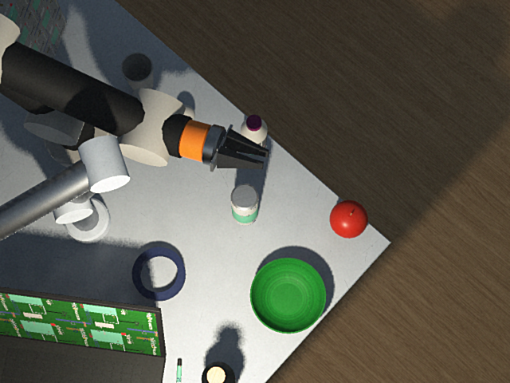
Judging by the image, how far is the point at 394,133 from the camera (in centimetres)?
274.5

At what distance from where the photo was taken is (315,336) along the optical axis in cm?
257.1

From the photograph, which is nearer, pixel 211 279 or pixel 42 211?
pixel 42 211

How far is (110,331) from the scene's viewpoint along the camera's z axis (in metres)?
1.540

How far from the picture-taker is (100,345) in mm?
1603

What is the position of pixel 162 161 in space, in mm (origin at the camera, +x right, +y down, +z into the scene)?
(-170, -55, 1540)

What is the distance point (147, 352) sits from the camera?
1.604 m

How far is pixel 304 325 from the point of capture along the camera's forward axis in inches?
63.69

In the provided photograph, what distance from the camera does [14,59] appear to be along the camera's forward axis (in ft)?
4.559

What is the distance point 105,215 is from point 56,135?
20.3 cm

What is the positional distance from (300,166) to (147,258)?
0.367 meters

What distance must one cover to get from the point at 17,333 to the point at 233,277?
0.430 m

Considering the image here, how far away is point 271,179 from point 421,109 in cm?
119.0

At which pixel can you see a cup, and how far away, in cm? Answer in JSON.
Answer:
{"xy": [138, 70], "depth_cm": 176.4}

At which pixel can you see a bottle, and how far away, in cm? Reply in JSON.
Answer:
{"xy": [255, 131], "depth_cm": 161.7}

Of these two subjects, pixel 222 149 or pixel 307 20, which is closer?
pixel 222 149

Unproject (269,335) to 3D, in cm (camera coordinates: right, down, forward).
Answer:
(2.9, 28.2, 164.2)

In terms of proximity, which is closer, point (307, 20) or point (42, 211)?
point (42, 211)

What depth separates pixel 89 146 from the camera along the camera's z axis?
4.545 ft
